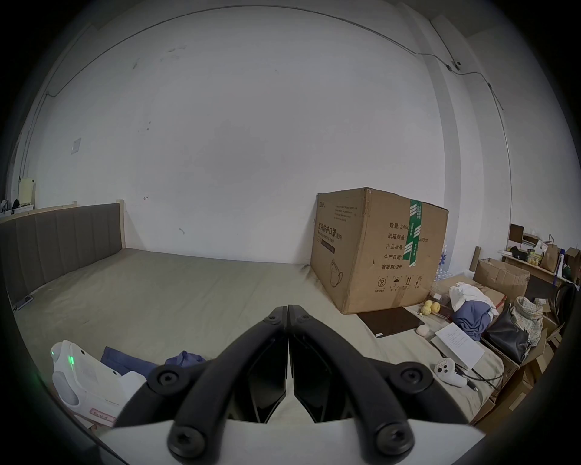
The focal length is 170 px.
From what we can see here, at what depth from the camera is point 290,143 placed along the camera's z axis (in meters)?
1.05

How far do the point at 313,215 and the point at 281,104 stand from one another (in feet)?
2.71

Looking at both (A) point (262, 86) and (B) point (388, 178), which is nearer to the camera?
(A) point (262, 86)

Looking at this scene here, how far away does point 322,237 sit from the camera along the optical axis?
0.98 m

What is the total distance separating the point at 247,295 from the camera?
69.6cm

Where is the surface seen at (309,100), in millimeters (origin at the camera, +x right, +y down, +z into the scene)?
(133, -955, 1000)

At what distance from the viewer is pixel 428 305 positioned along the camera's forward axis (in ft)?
1.98

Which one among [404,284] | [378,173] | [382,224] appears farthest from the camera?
[378,173]

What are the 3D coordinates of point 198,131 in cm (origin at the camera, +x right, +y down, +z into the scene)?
(-63.0, -69.7, 94.0)

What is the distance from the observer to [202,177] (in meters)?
1.01

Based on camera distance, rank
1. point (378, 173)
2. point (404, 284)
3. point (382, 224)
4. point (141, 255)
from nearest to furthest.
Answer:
point (382, 224), point (404, 284), point (141, 255), point (378, 173)

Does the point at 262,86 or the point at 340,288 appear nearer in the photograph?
the point at 340,288

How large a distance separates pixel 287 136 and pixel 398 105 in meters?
1.12

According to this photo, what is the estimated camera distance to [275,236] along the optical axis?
115.0cm

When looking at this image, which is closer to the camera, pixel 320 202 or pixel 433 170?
pixel 320 202

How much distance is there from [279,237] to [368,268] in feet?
2.22

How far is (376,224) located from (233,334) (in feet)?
1.98

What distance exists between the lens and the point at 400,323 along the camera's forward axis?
0.54 meters

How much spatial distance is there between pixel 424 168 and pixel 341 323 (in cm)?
153.5

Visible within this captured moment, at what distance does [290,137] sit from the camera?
3.421 ft

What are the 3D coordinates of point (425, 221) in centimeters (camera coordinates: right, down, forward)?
(59.1, -5.1, 60.0)

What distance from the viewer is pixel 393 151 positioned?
44.86 inches

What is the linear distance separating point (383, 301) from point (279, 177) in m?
0.93
